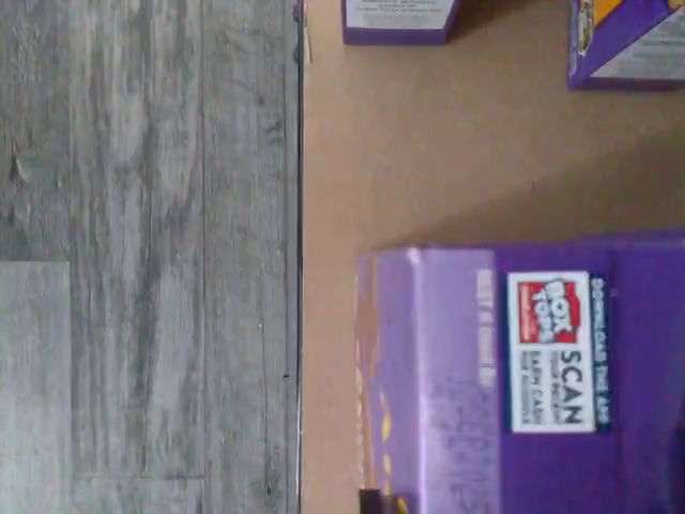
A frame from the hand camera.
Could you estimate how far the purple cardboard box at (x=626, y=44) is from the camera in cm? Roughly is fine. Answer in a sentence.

I'd estimate 24 cm.

